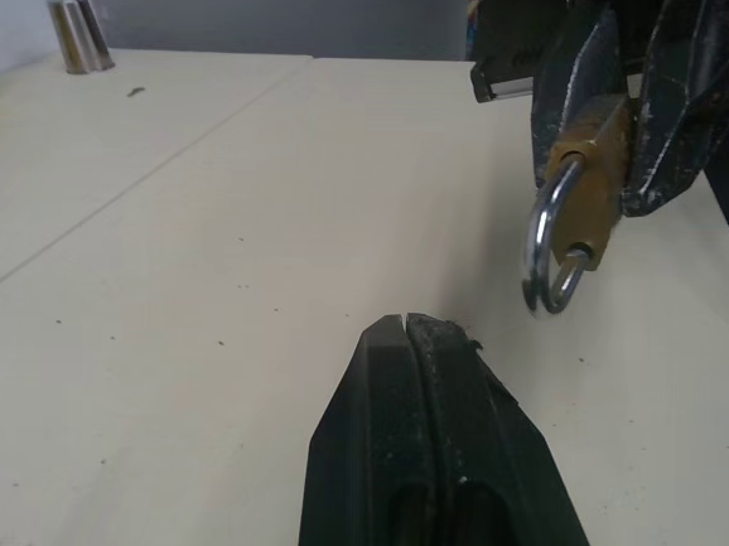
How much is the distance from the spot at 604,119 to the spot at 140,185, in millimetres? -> 337
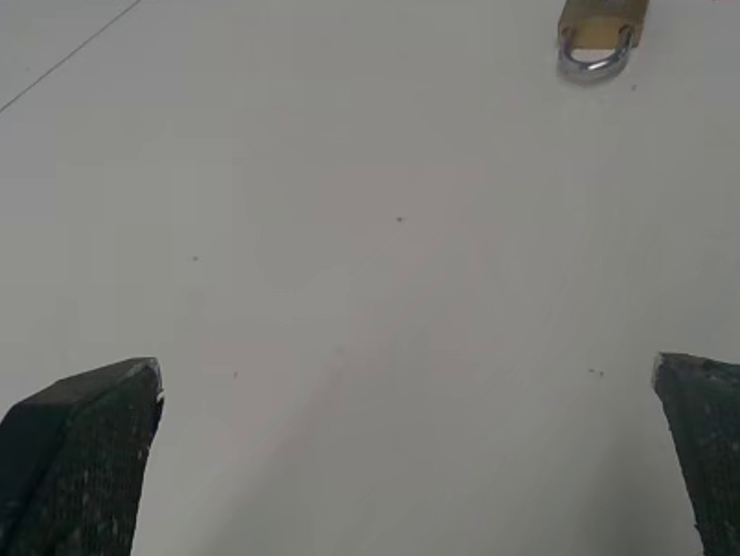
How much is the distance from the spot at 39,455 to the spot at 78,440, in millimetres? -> 6
